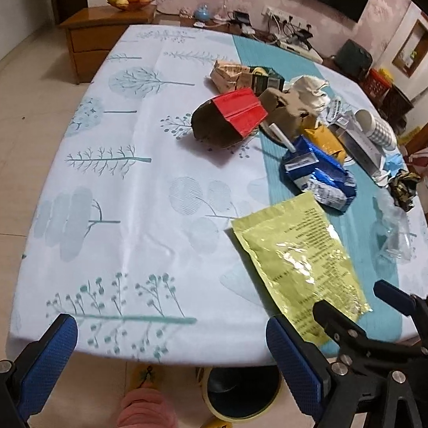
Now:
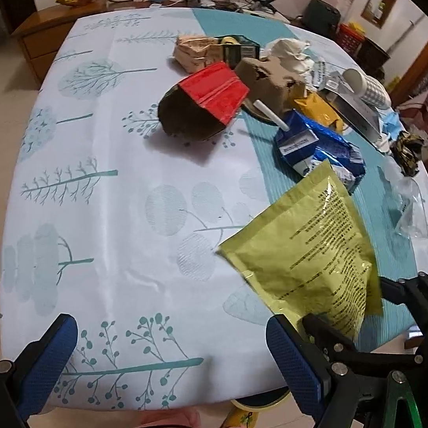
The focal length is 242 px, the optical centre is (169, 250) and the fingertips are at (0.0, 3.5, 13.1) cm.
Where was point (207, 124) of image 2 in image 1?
[229, 136]
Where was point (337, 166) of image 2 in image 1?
[332, 187]
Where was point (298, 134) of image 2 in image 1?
[302, 155]
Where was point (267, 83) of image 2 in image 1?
[284, 111]
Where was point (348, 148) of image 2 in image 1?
[344, 173]
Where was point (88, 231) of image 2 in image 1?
[119, 200]
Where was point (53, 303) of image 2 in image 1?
[77, 252]
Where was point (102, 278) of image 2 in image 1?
[124, 237]
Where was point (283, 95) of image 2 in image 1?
[296, 124]
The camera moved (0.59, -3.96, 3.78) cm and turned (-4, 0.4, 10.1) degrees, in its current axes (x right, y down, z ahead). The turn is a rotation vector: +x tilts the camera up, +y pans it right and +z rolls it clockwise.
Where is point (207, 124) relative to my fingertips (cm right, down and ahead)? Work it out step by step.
Same point in image 1: (229, 136)
Lens distortion: too large to triangulate
Estimated depth ≈ 17.5 cm
Right of the camera ≈ 3.1 cm
Down from the camera ≈ -10.2 cm
Offset = (right, down, depth) − fingertips = (3.1, -10.2, 17.5) − (0.0, 3.5, 13.1) = (3.1, -13.7, 4.4) cm
Would closing now pinch that exact spot? no
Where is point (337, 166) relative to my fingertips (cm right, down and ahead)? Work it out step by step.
Same point in image 1: (332, 187)
Lens distortion: too large to triangulate
Estimated depth ≈ 19.1 cm
Right of the camera ≈ 17.0 cm
Down from the camera ≈ -8.5 cm
Offset = (right, down, depth) − fingertips = (17.0, -8.5, 19.1) − (0.0, 3.5, 13.1) = (17.0, -12.0, 6.0) cm
Would closing now pinch that exact spot? no
